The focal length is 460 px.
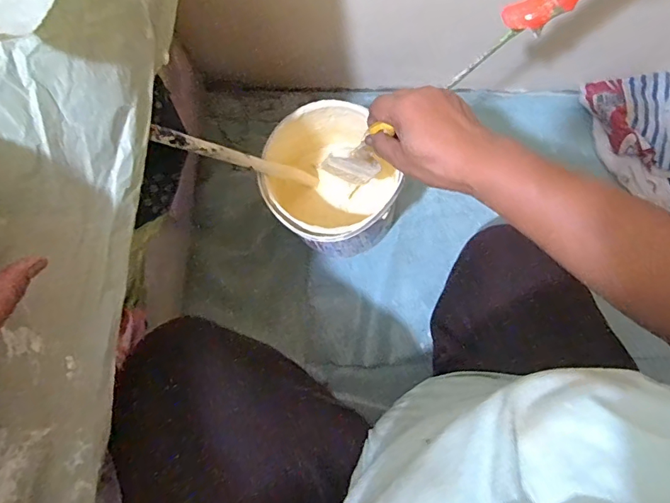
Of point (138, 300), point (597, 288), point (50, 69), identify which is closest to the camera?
point (50, 69)

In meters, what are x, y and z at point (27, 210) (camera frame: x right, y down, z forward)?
(-0.204, -0.029, 0.319)

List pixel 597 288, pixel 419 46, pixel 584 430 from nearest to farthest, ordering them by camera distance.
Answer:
pixel 584 430 < pixel 597 288 < pixel 419 46

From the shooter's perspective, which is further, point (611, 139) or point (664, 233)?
point (611, 139)

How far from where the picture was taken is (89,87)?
313 mm

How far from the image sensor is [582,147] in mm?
744

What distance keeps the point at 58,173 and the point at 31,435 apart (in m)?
0.181

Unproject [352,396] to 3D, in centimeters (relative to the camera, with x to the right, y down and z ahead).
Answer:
(2.8, 20.9, 68.7)

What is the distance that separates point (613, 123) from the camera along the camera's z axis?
27.28 inches

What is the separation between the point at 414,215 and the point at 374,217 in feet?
0.705

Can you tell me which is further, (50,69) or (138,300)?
(138,300)

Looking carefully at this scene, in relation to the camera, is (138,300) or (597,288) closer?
(597,288)

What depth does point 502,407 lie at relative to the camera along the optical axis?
0.267 m

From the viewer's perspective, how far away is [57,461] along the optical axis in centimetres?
35.3

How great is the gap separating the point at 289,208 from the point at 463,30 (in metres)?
0.364

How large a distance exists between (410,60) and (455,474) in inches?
24.31

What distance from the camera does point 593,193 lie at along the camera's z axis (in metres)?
0.321

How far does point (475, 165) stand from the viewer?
0.351 m

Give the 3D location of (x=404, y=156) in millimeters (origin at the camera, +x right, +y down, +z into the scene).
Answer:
(60, -82, 381)

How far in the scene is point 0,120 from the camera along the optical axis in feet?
0.968

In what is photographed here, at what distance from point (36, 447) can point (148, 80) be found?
271 millimetres

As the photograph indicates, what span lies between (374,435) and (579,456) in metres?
0.227

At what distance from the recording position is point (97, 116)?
1.061 feet
